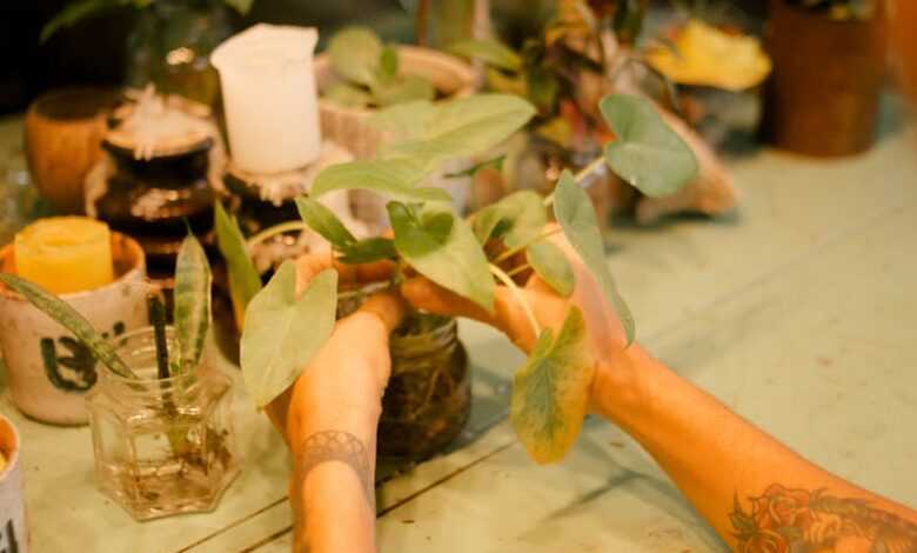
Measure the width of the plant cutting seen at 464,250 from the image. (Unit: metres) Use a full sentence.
The physical width of the plant cutting seen at 464,250 comes out to 0.3m.
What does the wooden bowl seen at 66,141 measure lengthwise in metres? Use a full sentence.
The longest side of the wooden bowl seen at 66,141 is approximately 0.1m.
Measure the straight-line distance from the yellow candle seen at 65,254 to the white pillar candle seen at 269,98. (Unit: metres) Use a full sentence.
The distance from the yellow candle seen at 65,254 to the white pillar candle seen at 269,98 is 0.2m.
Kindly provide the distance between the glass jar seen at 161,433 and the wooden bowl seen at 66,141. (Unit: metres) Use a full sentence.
The distance of the glass jar seen at 161,433 from the wooden bowl seen at 66,141 is about 0.4m.
